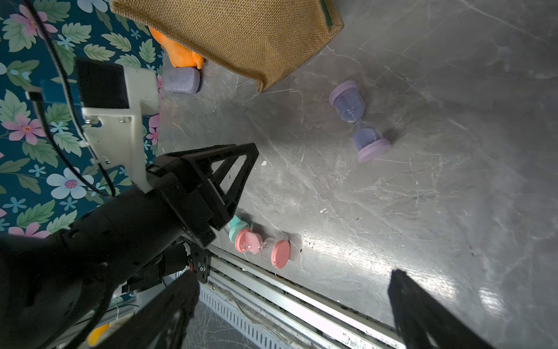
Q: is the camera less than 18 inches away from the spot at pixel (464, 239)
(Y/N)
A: Y
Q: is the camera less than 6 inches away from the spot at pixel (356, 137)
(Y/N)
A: N
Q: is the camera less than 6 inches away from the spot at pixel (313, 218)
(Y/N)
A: N
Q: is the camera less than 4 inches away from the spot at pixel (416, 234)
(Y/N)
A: N
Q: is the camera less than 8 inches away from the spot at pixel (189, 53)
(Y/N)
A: N
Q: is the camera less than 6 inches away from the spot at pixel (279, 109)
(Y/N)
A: N
